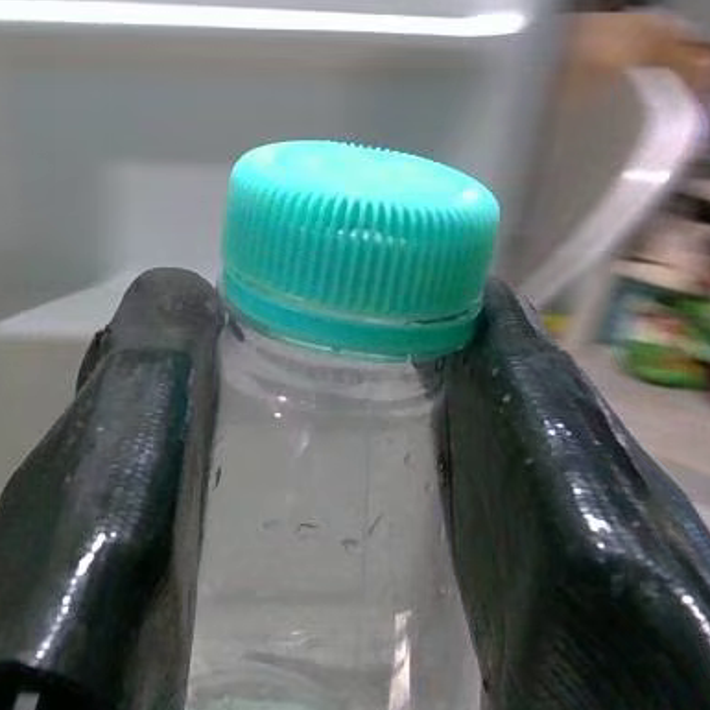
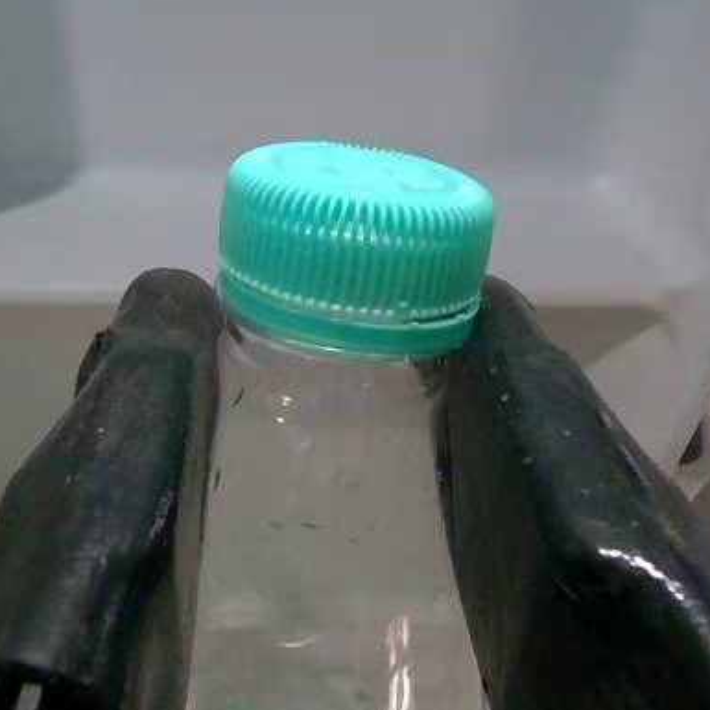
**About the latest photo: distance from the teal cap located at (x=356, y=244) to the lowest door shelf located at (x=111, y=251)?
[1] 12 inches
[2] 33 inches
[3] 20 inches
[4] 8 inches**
4

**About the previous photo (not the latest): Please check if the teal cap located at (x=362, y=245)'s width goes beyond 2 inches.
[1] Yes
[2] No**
2

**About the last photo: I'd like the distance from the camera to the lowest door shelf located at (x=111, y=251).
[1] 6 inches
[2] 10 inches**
2

